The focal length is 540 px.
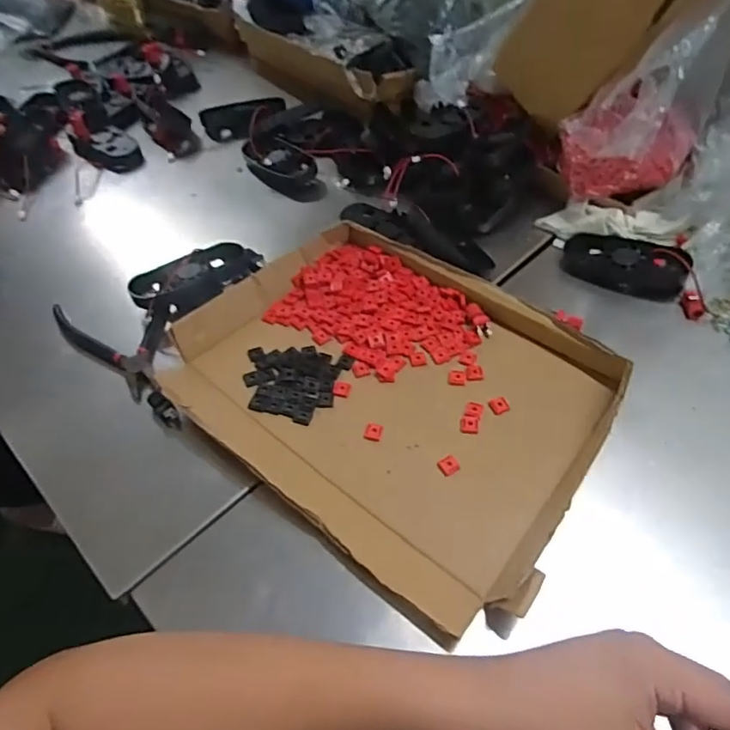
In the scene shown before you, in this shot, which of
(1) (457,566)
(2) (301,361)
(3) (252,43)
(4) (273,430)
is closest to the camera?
(1) (457,566)

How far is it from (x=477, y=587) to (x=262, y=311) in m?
0.304

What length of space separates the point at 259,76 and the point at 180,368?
25.56 inches

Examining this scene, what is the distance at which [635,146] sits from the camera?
51.1 cm

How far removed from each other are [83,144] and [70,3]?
1.916 ft

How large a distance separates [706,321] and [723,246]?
8.6 centimetres

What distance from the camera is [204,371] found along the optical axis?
0.455 metres

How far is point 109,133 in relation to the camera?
0.719 metres

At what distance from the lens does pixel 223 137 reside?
76.5cm

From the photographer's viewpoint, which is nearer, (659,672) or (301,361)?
(659,672)

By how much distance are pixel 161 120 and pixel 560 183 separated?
0.523 m

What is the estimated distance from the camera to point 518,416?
0.441m

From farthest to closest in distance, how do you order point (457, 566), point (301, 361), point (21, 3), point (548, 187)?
point (21, 3) > point (548, 187) > point (301, 361) > point (457, 566)

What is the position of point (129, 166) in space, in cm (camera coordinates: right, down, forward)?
(-30.2, -25.5, 69.9)

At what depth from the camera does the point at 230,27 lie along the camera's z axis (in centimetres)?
89.0

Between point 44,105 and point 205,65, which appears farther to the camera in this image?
point 205,65

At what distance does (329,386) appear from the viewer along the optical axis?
465 millimetres

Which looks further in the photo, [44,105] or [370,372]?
[44,105]

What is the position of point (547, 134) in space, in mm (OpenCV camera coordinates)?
(216, -273, 645)

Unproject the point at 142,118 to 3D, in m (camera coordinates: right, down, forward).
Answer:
(-0.317, -0.350, 0.774)

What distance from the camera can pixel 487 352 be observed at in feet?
1.578

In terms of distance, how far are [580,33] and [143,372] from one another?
54.8cm

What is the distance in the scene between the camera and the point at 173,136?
2.436 ft
